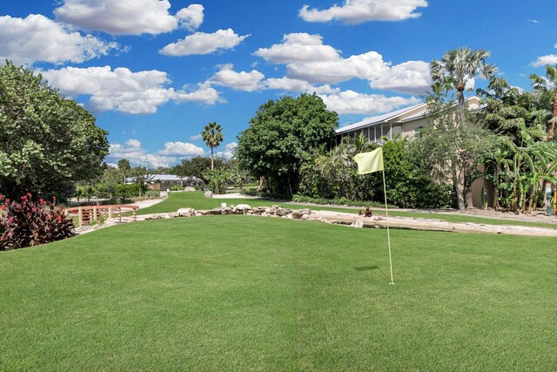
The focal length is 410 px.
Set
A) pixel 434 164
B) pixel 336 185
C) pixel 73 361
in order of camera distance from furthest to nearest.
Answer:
pixel 336 185, pixel 434 164, pixel 73 361

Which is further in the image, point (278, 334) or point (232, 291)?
point (232, 291)

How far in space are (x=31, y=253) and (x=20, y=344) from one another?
670 cm

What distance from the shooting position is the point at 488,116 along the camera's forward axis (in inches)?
1048

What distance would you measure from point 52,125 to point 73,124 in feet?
6.59

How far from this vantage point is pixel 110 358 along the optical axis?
4957 mm

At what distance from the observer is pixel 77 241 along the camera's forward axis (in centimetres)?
1261

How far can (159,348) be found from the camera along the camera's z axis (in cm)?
517

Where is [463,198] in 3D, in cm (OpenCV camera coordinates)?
(1224, 81, 2723)

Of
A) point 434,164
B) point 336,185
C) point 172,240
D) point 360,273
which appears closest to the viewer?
point 360,273

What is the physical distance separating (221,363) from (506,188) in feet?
79.9

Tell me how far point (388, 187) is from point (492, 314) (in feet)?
79.5

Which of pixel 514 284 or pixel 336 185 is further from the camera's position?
pixel 336 185

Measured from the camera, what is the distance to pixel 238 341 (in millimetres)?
5395

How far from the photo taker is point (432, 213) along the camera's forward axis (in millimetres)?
25375

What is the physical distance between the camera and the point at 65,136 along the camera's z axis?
30500 millimetres

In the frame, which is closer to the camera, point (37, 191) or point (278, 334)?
point (278, 334)

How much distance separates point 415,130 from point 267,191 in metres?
25.8

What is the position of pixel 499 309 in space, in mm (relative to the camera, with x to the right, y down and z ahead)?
(3530, 1970, 6559)

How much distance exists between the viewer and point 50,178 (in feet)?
103

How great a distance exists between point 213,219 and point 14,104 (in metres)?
18.6

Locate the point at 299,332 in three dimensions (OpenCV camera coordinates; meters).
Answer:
(0.29, 2.02, 5.68)

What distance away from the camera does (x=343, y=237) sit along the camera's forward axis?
14.2 metres
